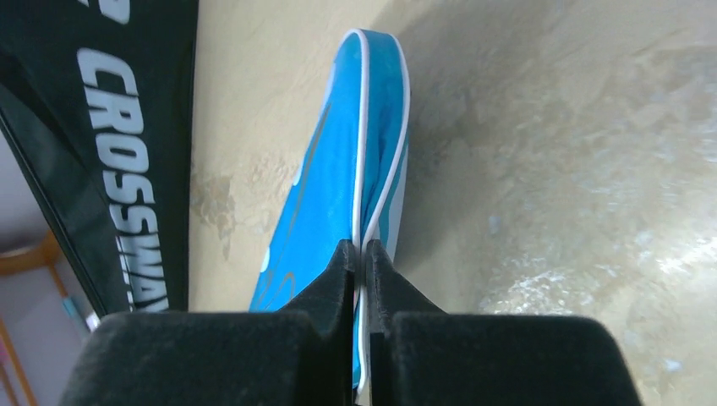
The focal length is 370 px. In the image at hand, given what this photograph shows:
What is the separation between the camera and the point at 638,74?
228 millimetres

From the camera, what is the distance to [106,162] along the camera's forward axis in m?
0.424

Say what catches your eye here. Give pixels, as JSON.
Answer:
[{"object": "blue cover", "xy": [338, 169]}]

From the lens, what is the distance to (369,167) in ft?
0.490

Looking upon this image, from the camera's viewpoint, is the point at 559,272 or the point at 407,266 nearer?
the point at 559,272

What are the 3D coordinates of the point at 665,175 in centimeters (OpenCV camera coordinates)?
(19.1, -2.1, 23.1)

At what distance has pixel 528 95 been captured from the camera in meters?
0.264

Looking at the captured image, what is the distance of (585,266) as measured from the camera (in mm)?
265

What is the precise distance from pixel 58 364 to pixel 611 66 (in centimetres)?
105.6

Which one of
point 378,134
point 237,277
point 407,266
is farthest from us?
point 237,277

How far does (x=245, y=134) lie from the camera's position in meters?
0.431

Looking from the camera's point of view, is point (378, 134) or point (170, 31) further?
point (170, 31)

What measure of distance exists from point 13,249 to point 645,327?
1.073 m

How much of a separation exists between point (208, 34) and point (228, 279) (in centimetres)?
31.3

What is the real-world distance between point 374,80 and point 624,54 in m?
0.180

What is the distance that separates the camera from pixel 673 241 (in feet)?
0.770

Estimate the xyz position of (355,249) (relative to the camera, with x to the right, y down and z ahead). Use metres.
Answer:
(-0.004, 0.015, 0.133)

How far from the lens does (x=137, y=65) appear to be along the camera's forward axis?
0.404 m
